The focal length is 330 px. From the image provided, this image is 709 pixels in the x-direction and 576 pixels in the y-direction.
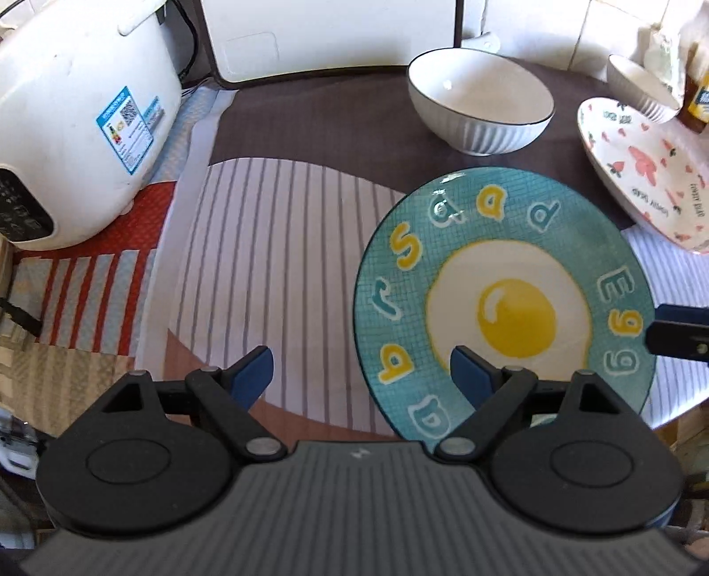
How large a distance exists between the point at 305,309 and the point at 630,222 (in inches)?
10.94

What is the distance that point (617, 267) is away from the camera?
0.568ft

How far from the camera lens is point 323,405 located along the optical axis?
0.17 m

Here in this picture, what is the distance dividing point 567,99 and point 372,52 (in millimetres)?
235

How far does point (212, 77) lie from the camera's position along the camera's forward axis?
1.095 feet

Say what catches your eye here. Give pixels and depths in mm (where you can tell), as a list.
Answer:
- white rice cooker [75, 129]
- jar [697, 97]
- large ribbed white bowl [480, 100]: 241 mm
- teal fried-egg plate [505, 301]: 188 mm

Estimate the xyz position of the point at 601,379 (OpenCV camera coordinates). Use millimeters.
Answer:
(74, 32, 76)

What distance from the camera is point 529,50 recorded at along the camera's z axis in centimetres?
32.5

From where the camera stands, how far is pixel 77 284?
0.22 m

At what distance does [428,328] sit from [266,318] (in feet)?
0.32

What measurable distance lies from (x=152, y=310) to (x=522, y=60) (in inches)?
19.60

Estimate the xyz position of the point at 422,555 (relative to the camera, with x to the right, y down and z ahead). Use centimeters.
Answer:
(0.9, 4.1, 3.4)

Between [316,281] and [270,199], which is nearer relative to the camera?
[316,281]

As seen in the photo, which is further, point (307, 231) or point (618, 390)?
point (307, 231)

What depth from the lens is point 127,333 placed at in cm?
19.5

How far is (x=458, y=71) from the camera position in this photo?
23.9 cm

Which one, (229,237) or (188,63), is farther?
(188,63)

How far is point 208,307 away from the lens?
0.20 meters
